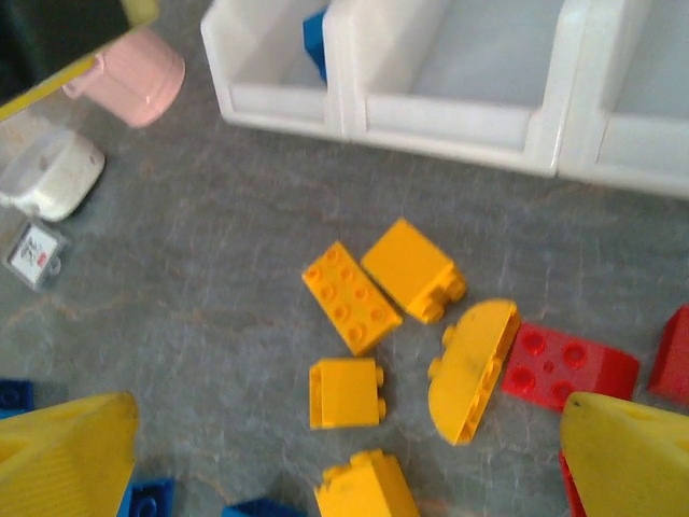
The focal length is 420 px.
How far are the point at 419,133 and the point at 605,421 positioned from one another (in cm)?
17.8

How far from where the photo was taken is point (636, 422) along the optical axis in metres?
0.075

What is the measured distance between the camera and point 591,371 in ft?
0.552

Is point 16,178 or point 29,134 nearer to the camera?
point 16,178

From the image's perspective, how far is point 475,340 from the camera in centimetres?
18.1

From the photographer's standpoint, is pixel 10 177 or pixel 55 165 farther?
pixel 10 177

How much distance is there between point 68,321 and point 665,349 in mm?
432

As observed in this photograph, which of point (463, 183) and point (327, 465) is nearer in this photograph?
point (327, 465)

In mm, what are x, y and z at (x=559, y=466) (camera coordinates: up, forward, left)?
(-91, 178, -90)

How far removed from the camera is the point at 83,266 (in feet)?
1.291

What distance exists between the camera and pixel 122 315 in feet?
1.126

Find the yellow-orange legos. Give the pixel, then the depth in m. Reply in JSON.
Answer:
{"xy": [351, 296], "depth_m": 0.241}

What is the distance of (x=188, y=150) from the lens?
14.93 inches

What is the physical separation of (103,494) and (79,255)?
1.274 feet

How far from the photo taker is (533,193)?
0.224 meters

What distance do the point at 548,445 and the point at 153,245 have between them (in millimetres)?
320

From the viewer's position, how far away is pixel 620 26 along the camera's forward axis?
157mm

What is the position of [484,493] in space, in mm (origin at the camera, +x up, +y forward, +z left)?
(-107, 187, -61)
